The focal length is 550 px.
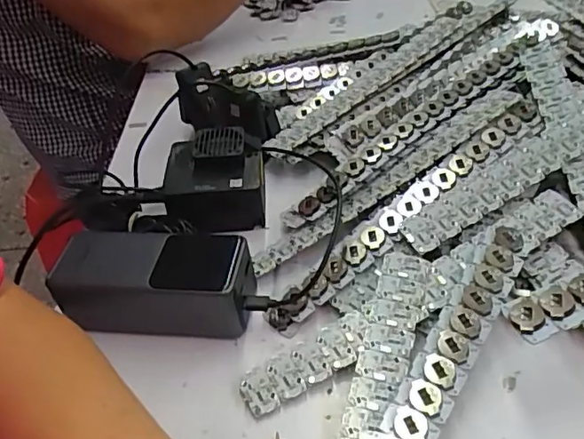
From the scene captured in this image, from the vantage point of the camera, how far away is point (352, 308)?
0.367 meters

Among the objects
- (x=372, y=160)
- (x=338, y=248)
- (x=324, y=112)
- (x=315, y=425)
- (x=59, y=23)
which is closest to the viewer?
(x=315, y=425)

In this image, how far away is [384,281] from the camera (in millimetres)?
366

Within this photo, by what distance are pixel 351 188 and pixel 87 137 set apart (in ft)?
1.715

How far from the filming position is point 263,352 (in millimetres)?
359

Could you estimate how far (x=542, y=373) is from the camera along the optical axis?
13.00 inches

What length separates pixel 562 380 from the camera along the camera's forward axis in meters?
0.325

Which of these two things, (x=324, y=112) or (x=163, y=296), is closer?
(x=163, y=296)

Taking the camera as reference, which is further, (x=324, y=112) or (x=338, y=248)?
(x=324, y=112)

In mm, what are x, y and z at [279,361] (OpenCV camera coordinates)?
(-8, 89, 348)

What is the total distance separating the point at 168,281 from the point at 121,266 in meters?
0.037

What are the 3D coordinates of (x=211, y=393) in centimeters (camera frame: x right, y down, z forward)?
(-5.0, 10.8, 34.3)

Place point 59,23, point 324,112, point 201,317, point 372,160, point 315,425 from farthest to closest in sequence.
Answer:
point 59,23
point 324,112
point 372,160
point 201,317
point 315,425

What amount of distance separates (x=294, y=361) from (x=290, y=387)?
0.017 m

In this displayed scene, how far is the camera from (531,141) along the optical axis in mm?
405

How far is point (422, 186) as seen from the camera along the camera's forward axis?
0.412 m

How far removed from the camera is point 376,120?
1.538 ft

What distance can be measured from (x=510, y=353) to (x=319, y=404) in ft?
0.399

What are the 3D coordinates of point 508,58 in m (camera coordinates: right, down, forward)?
(0.188, -0.140, 0.480)

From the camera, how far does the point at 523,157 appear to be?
0.396 metres

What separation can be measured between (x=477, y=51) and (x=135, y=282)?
37.5 cm

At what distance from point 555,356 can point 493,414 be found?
0.057 meters

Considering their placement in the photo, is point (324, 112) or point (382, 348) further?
point (324, 112)
